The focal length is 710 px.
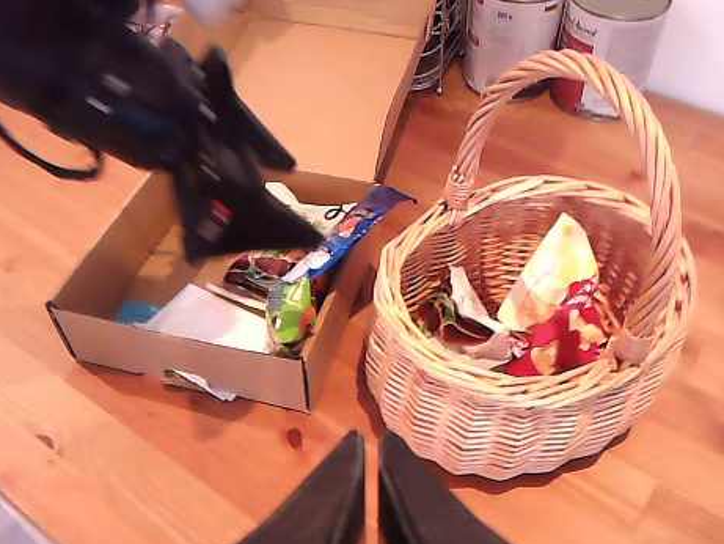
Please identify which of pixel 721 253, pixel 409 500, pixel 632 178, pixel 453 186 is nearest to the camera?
pixel 409 500

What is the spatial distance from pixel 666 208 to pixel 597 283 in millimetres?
172

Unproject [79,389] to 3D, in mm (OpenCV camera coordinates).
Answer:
(-214, 89, 537)

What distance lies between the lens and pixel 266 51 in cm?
73.2

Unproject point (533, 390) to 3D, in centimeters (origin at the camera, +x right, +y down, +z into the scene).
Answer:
(9.6, 6.6, 39.5)

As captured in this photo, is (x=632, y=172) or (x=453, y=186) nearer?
(x=453, y=186)

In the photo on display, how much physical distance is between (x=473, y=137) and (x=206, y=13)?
0.18 meters

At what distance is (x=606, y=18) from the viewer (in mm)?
702

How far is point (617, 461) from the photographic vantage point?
0.49 m

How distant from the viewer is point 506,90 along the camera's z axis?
16.56 inches

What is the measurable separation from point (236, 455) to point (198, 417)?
0.04 metres

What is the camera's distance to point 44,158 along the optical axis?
738mm

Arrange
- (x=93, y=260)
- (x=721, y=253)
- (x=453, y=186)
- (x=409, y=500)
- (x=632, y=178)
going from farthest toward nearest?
(x=632, y=178) > (x=721, y=253) > (x=93, y=260) > (x=453, y=186) > (x=409, y=500)

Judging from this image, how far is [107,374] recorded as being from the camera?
546 mm

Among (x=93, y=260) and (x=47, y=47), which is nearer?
(x=47, y=47)

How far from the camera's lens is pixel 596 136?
2.490ft

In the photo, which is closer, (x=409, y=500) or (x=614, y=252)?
(x=409, y=500)

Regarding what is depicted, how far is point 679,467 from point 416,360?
21.5 cm

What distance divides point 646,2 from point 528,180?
318mm

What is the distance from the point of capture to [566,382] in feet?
1.32

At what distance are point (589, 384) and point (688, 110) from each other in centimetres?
51.4

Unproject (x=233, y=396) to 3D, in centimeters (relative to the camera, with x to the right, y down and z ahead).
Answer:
(-9.6, 9.3, 52.3)

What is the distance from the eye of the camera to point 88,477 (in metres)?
0.48
